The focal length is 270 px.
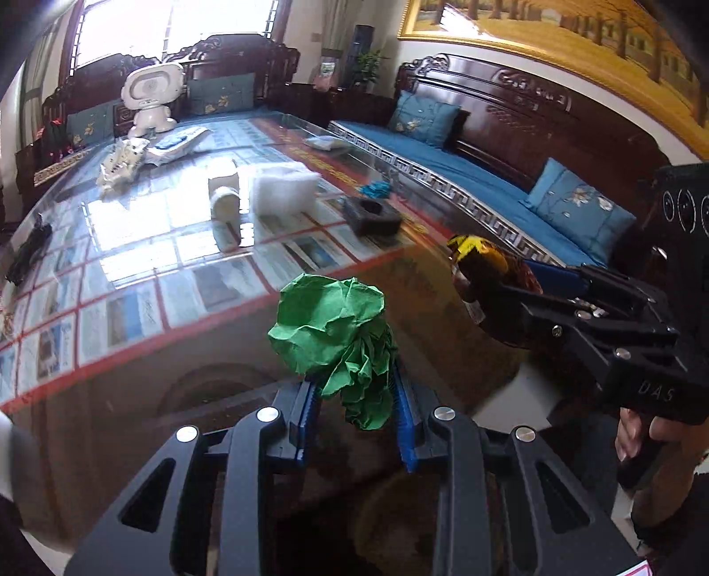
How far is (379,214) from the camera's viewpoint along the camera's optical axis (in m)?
0.365

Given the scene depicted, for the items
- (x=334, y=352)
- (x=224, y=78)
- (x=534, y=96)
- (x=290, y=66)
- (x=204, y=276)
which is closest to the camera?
(x=334, y=352)

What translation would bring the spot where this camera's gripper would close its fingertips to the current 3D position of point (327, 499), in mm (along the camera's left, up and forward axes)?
(17, -91, 3)

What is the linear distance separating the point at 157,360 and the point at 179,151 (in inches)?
21.03

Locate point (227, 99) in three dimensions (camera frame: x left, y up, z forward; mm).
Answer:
(940, 1446, 1449)

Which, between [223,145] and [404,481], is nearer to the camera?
[404,481]

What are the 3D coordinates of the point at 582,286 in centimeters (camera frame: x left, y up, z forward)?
(-13.7, 0.6, 12.3)

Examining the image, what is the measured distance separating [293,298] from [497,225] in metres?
0.882

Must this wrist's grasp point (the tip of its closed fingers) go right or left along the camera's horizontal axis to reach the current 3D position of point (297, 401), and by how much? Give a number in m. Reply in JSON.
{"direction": "left", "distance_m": 0.020}

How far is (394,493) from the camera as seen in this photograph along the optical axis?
0.143m

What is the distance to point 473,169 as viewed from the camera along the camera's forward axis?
122.7 cm

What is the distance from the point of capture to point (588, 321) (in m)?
0.079

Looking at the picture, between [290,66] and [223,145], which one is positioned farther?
[290,66]

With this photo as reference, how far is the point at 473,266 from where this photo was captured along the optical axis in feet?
0.374

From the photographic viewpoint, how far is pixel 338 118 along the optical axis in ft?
4.893

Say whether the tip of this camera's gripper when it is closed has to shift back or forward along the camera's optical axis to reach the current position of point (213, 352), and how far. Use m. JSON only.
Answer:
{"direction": "forward", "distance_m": 0.058}

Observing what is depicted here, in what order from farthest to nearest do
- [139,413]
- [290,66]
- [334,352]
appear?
[290,66]
[139,413]
[334,352]

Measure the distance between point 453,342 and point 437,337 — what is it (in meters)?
0.018

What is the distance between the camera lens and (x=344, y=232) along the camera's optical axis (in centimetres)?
34.5

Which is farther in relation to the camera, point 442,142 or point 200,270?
point 442,142

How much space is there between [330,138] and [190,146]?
14.31 inches

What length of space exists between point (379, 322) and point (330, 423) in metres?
0.099

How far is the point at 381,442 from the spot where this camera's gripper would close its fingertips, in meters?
0.079

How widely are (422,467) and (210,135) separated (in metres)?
0.940

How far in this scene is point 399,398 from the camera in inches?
3.50

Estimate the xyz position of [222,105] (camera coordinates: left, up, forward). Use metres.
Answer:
(0.975, 1.395, 1.454)

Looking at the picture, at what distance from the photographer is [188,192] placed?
1.186ft
